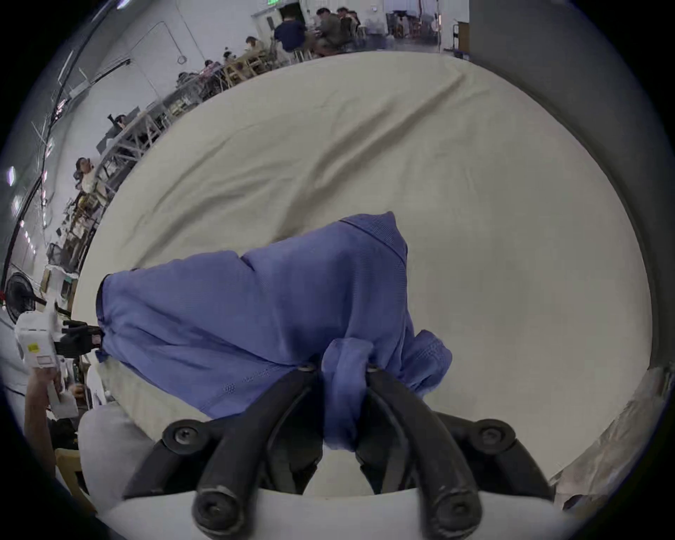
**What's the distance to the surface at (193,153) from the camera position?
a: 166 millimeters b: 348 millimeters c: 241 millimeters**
b: 348 millimeters

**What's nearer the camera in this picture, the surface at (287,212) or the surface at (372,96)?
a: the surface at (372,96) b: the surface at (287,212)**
b: the surface at (287,212)

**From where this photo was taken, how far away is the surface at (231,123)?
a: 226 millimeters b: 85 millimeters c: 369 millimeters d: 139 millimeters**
c: 369 millimeters

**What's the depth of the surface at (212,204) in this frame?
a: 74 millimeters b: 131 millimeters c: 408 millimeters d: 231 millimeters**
d: 231 millimeters

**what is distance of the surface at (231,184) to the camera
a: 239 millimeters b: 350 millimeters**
a: 239 millimeters

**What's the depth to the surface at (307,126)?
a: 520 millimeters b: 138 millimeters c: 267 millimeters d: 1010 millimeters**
c: 267 millimeters

